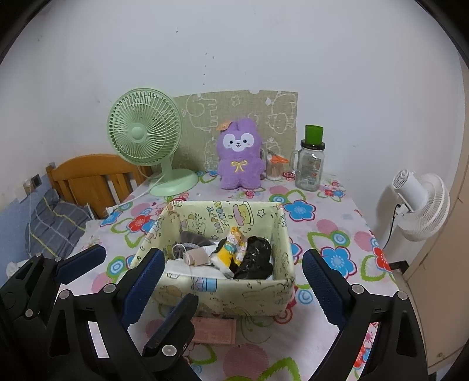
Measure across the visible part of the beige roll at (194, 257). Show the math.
Actual span ≈ 3.8 cm
Edges: (183, 261), (208, 254)
Span in pixels = √((208 - 183)² + (261 - 254)²) = 26 px
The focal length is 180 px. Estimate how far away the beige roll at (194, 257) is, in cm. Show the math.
Depth = focal length × actual span / span in pixels = 180 × 3.8 / 26 = 26.3 cm
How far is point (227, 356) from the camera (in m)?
0.168
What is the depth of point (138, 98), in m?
0.339
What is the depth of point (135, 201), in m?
0.505
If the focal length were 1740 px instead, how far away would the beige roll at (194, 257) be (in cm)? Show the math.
Depth = focal length × actual span / span in pixels = 1740 × 3.8 / 26 = 254.3 cm
